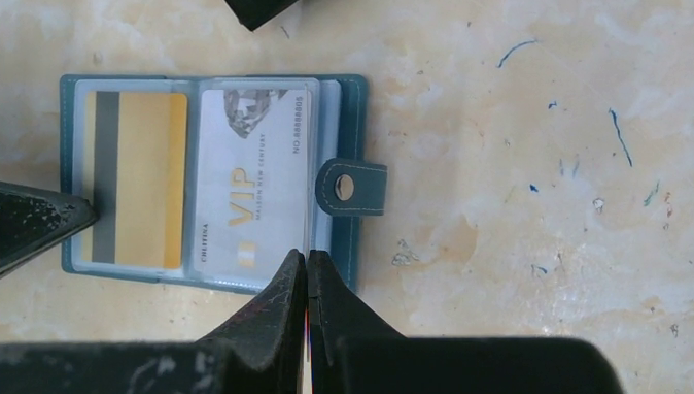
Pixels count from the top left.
Please verify whether the lens is less than 0.12 m from the spot at pixel (361, 316).

yes

Is the separation between the spot at pixel (623, 69) and the camera under 0.4 m?

yes

How much distance separates the camera from the spot at pixel (687, 237)?

0.182 m

